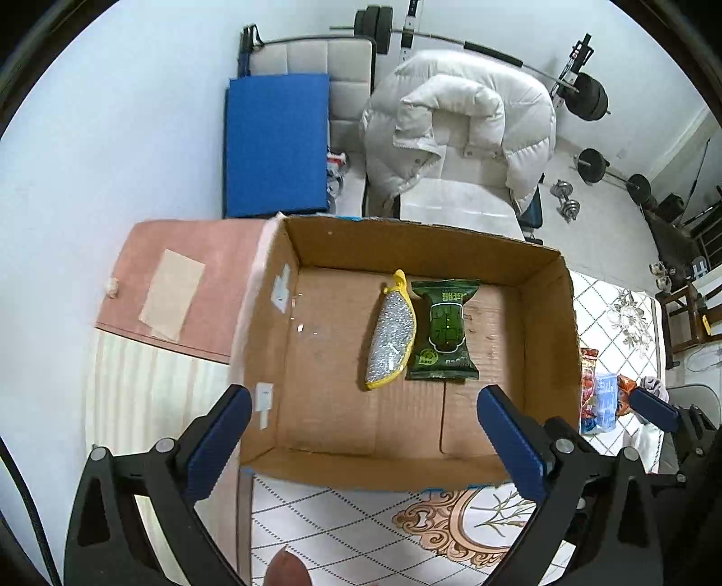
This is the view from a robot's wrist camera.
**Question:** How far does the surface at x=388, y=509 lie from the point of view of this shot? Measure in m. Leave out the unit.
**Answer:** 0.276

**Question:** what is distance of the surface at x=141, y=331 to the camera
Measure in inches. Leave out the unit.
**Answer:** 13.0

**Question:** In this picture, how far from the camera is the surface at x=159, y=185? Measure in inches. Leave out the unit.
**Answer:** 17.1

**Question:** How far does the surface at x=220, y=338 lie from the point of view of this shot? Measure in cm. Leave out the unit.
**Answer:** 33.8

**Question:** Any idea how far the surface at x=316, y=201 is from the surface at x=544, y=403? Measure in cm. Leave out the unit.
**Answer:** 68.9

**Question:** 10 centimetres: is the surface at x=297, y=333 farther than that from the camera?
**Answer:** yep

